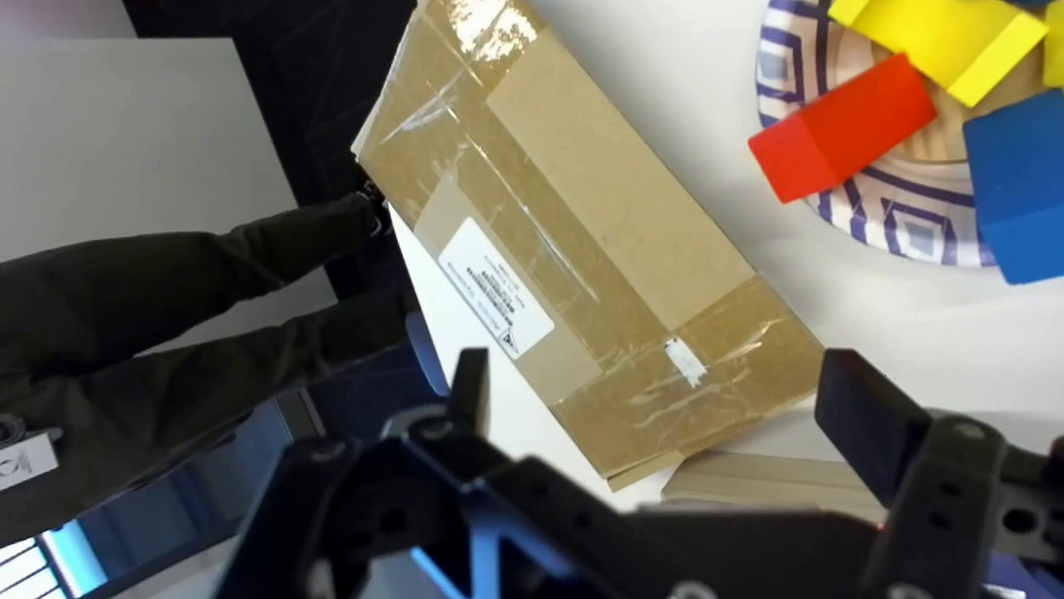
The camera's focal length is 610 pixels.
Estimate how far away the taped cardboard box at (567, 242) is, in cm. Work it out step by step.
Real span ≈ 24.9 cm
Edge pixels: (400, 47), (732, 435)
Span in the image = √((732 − 400)² + (435 − 47)²) = 511 px
Depth = focal length × real span / span in the image = 610 × 24.9 / 511 = 29.7 cm
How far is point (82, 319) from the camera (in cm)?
89.5
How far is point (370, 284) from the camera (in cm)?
170.8
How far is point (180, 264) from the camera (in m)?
1.044
